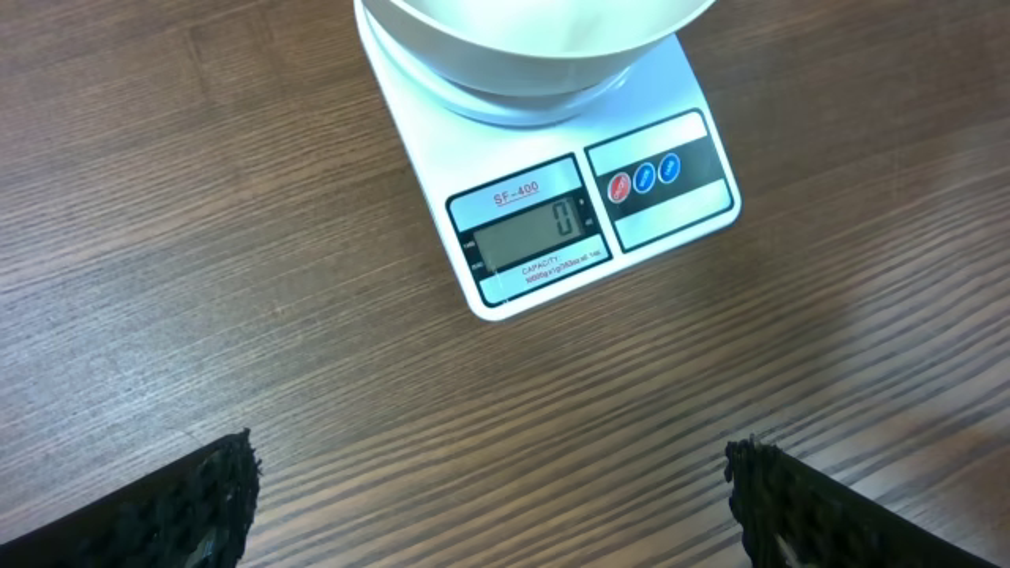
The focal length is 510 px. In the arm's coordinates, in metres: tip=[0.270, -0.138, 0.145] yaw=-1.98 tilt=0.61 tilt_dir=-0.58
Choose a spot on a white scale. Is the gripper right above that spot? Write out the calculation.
White scale: at (592, 196)
Going straight down, the gripper lands at: (466, 399)
Offset right in the image ≈ 0.059 m
Offset up in the image ≈ 0.098 m
Image right, in the arm's axes = (cos(yaw), sin(yaw)) = (cos(-1.98), sin(-1.98)) = (-0.398, -0.917)
Image up, in the arm's axes = (-sin(yaw), cos(yaw)) = (0.917, -0.398)
Move = offset right × image right + offset up × image up = 0.059 × (-0.398, -0.917) + 0.098 × (0.917, -0.398) = (0.066, -0.093) m
New position = tip + move = (0.270, -0.138) + (0.066, -0.093) = (0.336, -0.231) m
Distance to move = √(0.066² + (-0.093)²) = 0.114 m
Lined up (within 0.02 m)? 0.114 ≥ 0.02, so no
